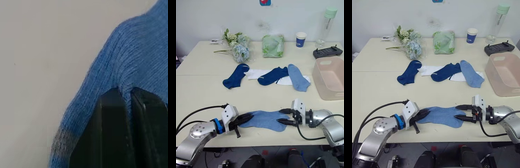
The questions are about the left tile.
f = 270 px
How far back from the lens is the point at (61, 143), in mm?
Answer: ~100 millimeters
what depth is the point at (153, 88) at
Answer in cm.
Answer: ~10.7 centimeters
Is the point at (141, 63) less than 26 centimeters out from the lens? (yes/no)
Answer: yes
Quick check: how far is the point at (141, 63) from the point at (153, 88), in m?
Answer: ~0.012 meters
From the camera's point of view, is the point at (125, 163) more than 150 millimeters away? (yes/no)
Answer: no
